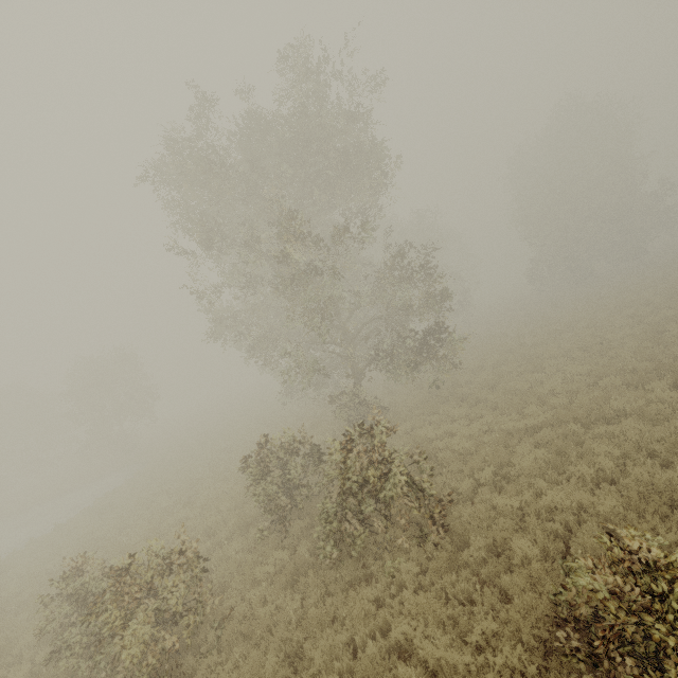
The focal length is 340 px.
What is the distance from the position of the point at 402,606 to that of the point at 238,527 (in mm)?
7418

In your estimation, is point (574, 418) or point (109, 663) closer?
point (109, 663)

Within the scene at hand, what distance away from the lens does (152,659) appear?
6141 millimetres

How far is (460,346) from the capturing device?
1546 cm

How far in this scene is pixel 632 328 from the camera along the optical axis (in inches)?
647

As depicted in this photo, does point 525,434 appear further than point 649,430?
Yes

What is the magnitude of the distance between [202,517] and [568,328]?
73.9 feet

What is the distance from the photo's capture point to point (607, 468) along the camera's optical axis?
25.4ft

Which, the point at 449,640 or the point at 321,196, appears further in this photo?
the point at 321,196

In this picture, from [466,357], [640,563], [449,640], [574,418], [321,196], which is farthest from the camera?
[466,357]

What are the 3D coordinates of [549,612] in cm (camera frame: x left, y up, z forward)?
(-318, -414, 513)

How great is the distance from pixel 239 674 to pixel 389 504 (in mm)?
4228

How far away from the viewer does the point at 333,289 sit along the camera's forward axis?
52.5ft

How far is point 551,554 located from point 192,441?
3111 centimetres

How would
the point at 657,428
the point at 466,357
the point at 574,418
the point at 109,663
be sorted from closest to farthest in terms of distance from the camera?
the point at 109,663
the point at 657,428
the point at 574,418
the point at 466,357

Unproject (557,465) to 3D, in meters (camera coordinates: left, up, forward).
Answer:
(-5.56, -3.22, 8.61)

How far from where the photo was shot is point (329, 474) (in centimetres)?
820

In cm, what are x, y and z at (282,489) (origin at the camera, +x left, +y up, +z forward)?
(171, -457, 1026)

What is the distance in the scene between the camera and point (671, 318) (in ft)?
52.3
